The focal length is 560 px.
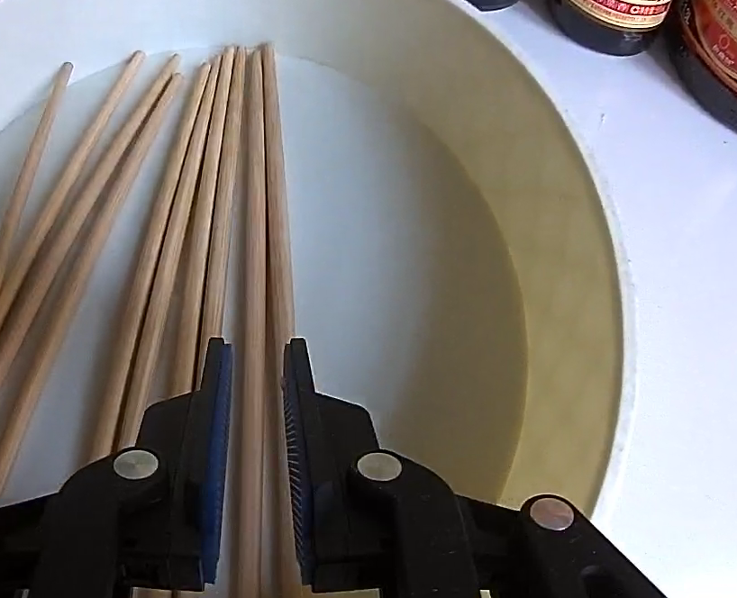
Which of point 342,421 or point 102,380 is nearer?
point 342,421

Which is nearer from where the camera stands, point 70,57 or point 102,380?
point 102,380

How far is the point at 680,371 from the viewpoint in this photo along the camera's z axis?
0.19 metres

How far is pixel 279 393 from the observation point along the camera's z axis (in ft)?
0.55

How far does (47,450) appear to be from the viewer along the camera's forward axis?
16.4 cm

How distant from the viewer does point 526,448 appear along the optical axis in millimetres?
155

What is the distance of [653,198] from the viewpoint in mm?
219

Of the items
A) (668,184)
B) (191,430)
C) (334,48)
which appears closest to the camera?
(191,430)

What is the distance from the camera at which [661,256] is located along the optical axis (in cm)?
21.0

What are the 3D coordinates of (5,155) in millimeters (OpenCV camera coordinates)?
(-163, -63, 205)

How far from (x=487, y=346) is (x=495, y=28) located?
0.10m

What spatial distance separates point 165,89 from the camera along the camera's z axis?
21.1cm

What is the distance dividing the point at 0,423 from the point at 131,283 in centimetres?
7.4

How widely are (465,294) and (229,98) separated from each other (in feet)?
0.39

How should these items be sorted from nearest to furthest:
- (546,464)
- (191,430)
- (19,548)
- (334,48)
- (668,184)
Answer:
1. (19,548)
2. (191,430)
3. (546,464)
4. (334,48)
5. (668,184)

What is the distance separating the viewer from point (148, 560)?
6.6 cm

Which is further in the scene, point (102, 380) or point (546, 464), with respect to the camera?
point (102, 380)

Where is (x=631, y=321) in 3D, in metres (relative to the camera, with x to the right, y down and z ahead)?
(0.061, 0.007, 0.117)

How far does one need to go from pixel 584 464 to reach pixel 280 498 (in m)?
0.09

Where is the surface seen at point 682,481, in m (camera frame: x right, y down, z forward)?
(0.123, 0.072, 0.180)

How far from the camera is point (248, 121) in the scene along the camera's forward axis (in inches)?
7.97

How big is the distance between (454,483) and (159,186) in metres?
0.15

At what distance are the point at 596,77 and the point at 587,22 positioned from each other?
0.090ft
